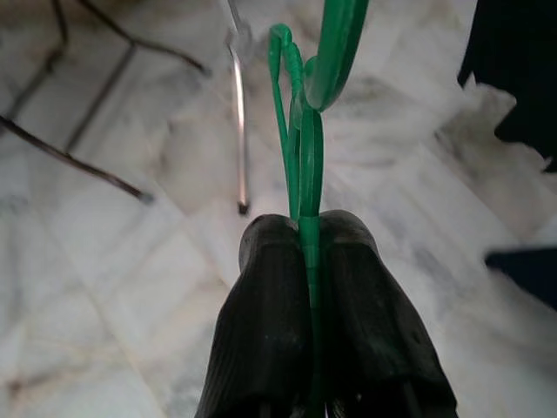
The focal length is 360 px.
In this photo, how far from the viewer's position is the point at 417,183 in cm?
83.5

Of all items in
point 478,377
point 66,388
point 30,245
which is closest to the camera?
point 478,377

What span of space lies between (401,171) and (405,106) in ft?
0.68

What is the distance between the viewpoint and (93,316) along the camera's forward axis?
801 mm

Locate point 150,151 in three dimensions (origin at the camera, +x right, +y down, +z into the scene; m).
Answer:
(-0.376, -0.164, 1.000)

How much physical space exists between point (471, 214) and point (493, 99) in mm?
341

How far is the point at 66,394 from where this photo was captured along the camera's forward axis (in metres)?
0.75

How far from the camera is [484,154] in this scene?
2.781 ft

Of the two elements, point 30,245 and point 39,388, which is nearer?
point 39,388

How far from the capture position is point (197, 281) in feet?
2.62

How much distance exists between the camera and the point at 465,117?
2.950 feet

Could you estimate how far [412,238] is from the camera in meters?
0.78

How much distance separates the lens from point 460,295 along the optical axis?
0.70 meters

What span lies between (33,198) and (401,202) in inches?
39.03

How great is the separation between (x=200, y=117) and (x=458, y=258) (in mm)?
770

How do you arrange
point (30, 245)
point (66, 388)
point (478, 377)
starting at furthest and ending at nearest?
point (30, 245), point (66, 388), point (478, 377)

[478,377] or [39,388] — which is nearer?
[478,377]

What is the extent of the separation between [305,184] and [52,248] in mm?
1007

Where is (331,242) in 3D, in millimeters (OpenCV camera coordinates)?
(10, 7, 75)

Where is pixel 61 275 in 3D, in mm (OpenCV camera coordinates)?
(-539, 159, 855)

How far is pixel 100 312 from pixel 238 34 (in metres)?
0.67

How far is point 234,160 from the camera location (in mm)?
941

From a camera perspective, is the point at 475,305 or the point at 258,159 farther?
the point at 258,159
